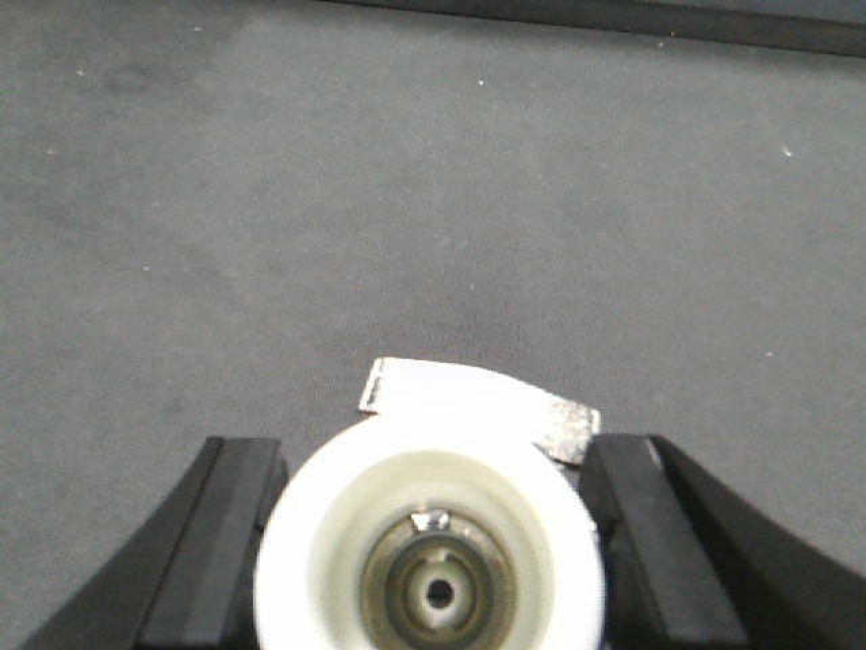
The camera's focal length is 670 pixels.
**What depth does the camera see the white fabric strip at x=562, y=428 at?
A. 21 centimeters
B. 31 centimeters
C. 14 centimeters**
B

